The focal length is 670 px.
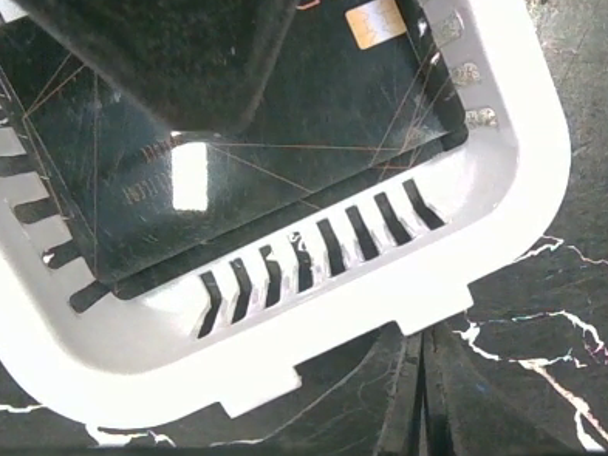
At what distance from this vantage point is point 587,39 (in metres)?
0.152

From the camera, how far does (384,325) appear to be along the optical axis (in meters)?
0.128

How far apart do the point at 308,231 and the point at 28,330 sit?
58 mm

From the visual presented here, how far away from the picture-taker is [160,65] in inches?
3.52

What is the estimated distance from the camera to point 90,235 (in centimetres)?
14.8

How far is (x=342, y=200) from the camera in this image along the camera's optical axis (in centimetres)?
15.4

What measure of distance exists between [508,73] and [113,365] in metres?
0.088

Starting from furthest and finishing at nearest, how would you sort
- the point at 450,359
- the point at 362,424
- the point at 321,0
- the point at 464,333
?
the point at 464,333, the point at 321,0, the point at 450,359, the point at 362,424

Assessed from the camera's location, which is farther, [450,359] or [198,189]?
[198,189]

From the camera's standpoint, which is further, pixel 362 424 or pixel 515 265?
pixel 515 265

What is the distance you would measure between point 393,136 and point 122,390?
75 mm

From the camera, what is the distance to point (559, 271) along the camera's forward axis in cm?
16.0

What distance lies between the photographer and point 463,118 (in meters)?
0.147

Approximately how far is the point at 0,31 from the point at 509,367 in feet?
0.442

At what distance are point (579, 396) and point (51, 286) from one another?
126 mm

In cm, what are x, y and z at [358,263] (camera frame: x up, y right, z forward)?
(-0.7, 1.1, 13.6)

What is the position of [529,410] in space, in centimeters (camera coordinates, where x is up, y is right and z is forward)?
(-4.8, 5.9, 16.5)

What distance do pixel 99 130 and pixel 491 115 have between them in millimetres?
79

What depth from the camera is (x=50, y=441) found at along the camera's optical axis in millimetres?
169

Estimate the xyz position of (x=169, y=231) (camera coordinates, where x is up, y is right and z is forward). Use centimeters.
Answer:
(-0.1, -2.7, 14.8)

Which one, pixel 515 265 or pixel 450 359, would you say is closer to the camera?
pixel 450 359

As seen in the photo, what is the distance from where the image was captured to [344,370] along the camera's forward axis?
0.536 ft

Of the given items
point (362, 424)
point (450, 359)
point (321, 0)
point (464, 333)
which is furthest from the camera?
point (464, 333)
